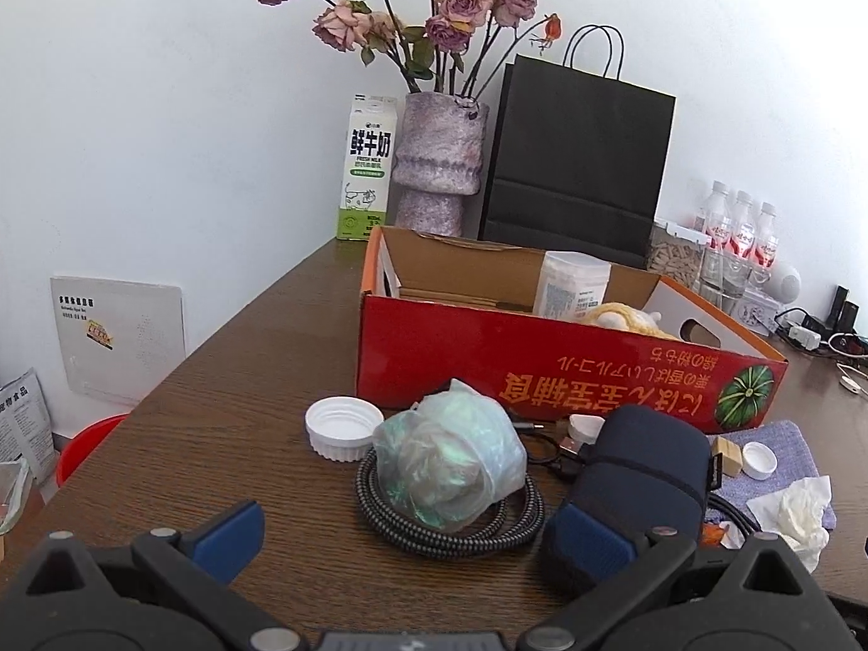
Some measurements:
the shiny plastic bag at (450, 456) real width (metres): 0.06
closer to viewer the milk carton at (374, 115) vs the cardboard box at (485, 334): cardboard box
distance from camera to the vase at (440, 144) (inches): 24
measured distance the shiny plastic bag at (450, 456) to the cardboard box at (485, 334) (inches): 4
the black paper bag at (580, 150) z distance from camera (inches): 24
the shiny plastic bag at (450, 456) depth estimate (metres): 0.19
